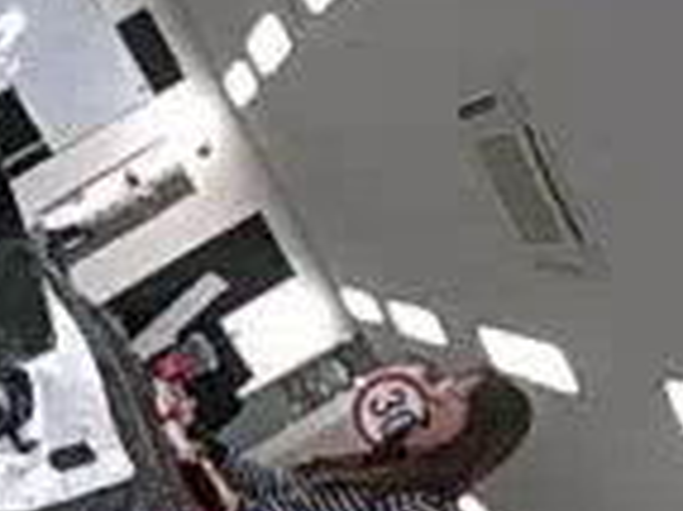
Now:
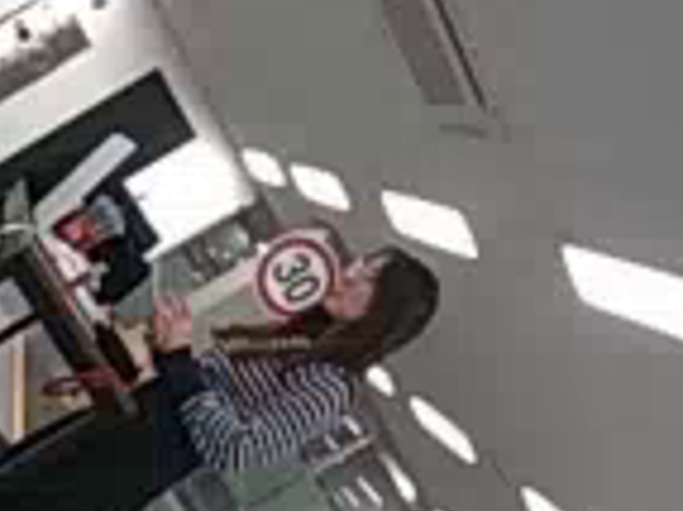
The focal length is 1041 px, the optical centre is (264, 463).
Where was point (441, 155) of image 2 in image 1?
[538, 291]
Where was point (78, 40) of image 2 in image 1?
[184, 186]
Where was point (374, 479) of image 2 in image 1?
out of view
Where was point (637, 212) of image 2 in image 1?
out of view
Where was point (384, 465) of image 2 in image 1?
out of view
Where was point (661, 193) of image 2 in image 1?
out of view
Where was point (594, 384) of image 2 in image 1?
out of view
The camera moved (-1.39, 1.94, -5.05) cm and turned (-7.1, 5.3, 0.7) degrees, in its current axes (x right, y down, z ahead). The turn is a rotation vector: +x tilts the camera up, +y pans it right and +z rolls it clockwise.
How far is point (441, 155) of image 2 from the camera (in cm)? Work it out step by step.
Match in image 1: (538, 291)
Lens distortion: small
With the camera's turn undone = (538, 291) rotated by (7.1, -5.3, -0.7) degrees = (440, 157)
Disparity in y = 157 - 155 = 2 px, too small to triangulate
Depth by eye ≈ 486.9 cm
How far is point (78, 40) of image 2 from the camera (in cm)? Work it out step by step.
Match in image 1: (184, 186)
Lens distortion: small
With the camera's turn undone = (184, 186) rotated by (7.1, -5.3, -0.7) degrees = (76, 40)
Disparity in x = 76 - 78 = -2 px, too small to triangulate
Depth by eye ≈ 629.1 cm
